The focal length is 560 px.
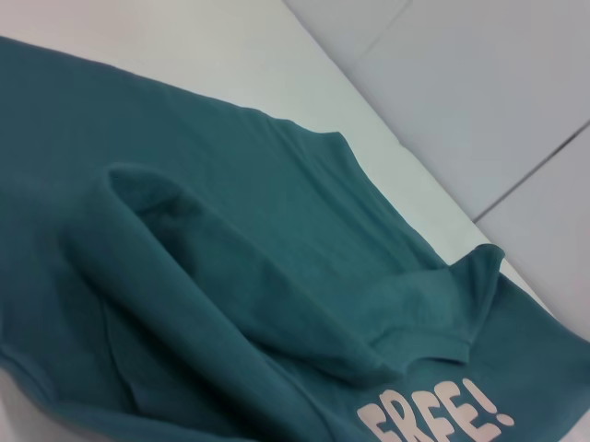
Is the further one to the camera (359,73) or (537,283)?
(359,73)

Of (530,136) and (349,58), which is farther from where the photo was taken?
(349,58)

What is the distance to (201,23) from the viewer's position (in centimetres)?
70.3

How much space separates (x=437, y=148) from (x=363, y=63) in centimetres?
22.8

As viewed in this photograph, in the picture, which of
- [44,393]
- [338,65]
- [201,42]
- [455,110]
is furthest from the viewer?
[338,65]

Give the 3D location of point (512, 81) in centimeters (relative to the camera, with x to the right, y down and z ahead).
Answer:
(36.0, -23.2, 91.4)

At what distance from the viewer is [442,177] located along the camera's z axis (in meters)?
0.977

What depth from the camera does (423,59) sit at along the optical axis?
3.292 ft

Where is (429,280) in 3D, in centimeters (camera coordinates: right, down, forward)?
(14.0, 5.6, 56.2)

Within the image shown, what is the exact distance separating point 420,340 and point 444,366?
31 mm

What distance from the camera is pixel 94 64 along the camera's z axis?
437 mm

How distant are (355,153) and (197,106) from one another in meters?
0.297

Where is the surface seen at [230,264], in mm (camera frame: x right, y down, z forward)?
(-38, 26, 364)

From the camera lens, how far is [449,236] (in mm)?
779

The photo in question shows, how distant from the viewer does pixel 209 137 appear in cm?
48.3

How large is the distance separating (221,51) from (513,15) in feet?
1.699

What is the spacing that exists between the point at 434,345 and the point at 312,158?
23.5cm

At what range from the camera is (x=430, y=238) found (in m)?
0.710

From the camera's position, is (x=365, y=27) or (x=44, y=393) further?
(x=365, y=27)

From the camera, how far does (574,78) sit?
86.0 centimetres

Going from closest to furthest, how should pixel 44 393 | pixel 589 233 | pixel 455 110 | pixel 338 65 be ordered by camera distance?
1. pixel 44 393
2. pixel 589 233
3. pixel 455 110
4. pixel 338 65

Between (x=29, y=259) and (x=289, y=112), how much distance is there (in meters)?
0.458

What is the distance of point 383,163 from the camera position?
81.2 centimetres
